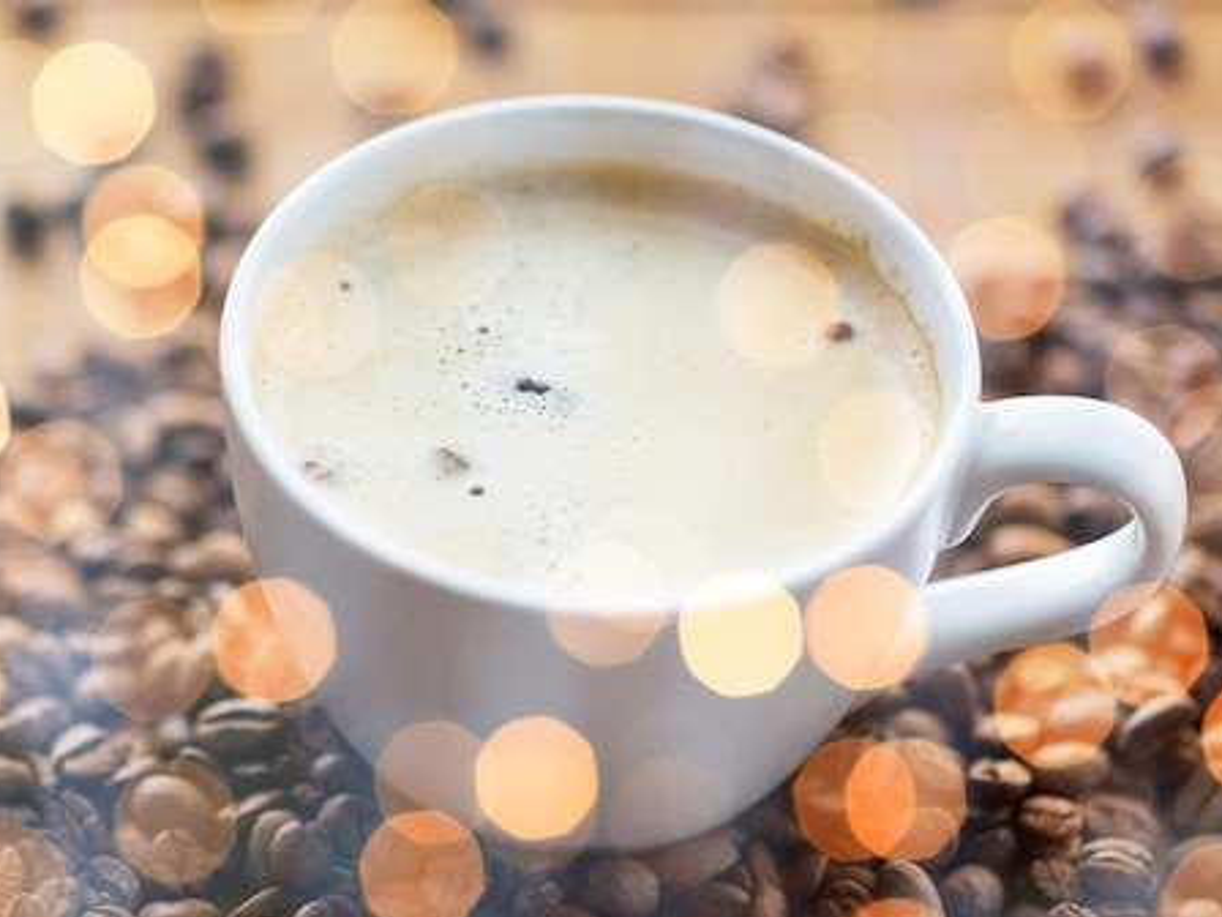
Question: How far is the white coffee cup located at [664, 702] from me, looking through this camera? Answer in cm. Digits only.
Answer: 35.2

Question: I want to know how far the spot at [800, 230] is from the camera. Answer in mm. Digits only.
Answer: 394

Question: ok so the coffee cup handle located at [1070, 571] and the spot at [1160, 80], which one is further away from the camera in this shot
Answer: spot at [1160, 80]

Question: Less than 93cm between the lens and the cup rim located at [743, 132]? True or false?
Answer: true

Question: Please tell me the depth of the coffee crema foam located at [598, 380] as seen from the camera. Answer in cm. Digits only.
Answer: 37.7

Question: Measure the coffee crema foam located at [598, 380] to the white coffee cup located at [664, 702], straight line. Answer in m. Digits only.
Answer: 0.045

